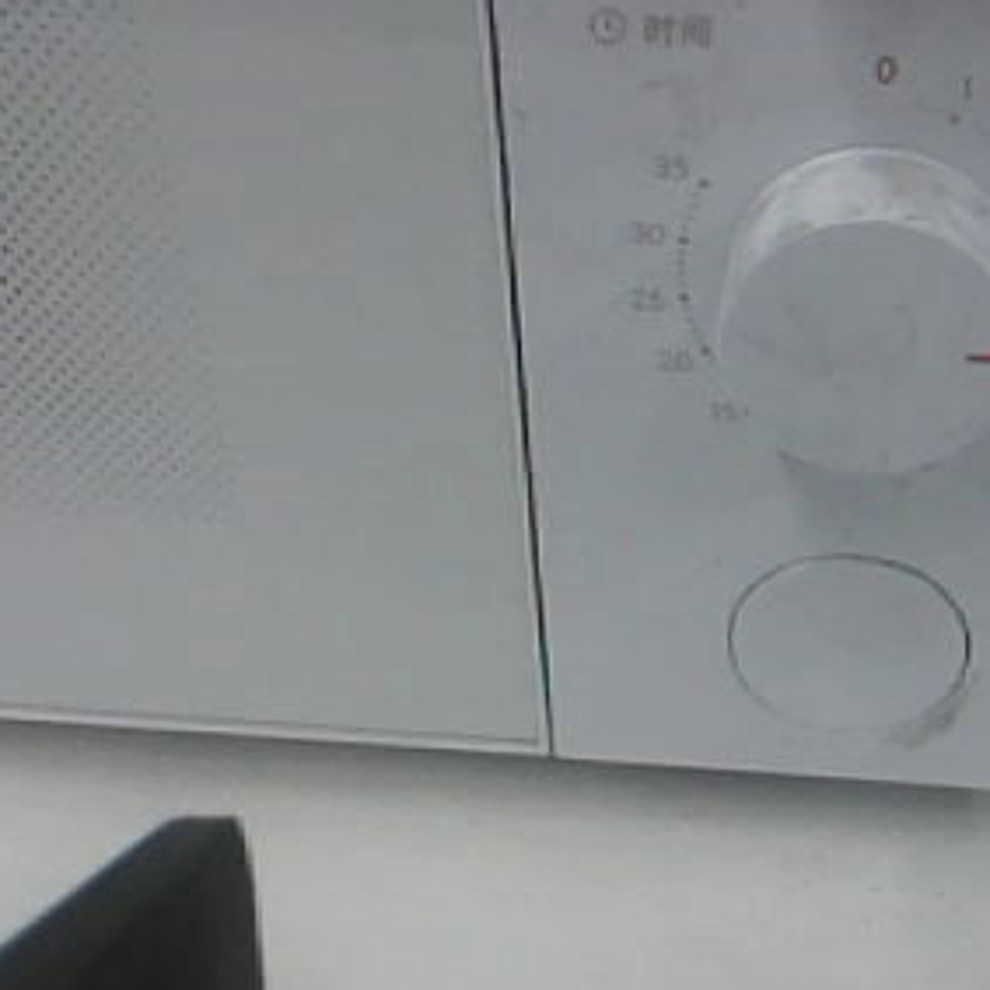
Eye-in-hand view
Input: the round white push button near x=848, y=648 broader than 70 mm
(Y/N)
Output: N
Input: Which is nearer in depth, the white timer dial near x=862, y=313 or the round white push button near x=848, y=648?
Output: Looks like the white timer dial.
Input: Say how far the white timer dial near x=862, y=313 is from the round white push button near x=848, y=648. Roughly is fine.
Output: That's roughly 0.07 m.
